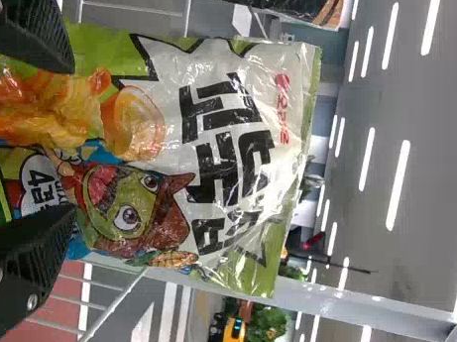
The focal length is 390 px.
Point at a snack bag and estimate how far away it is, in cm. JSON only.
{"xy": [173, 140], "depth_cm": 21.1}
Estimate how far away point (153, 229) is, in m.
0.214
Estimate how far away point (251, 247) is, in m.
0.254
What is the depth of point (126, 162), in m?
0.208
